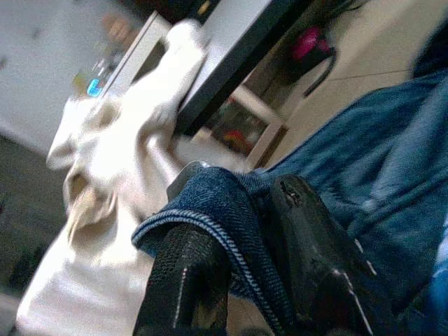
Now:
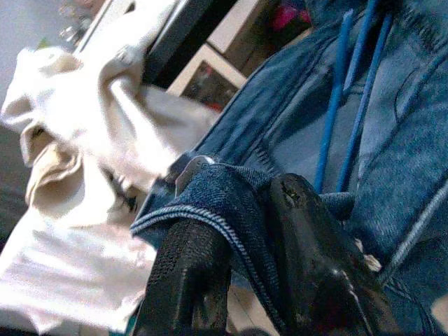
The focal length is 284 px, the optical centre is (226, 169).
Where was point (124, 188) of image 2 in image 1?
hidden
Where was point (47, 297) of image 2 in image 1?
[72, 326]
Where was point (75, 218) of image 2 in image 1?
[108, 257]
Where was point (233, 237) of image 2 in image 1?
on the gripper
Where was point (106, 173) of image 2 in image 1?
[137, 217]
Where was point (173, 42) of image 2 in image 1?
[202, 100]
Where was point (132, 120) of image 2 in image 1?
[164, 172]
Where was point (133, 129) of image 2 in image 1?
[165, 181]
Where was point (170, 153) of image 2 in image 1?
hidden
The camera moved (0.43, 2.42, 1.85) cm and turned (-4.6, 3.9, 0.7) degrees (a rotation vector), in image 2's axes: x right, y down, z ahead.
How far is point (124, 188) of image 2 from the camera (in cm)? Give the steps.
In image 1: hidden, so can't triangulate
Estimated depth ≈ 29.8 cm
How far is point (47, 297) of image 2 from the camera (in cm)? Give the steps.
In image 1: (72, 326)
Lens distortion: small
Without the rotation = (72, 326) rotated by (4.6, -3.9, -0.7) degrees = (55, 305)
Parallax in x = 55 - 47 = 8 px, too small to triangulate
Estimated depth ≈ 51.0 cm
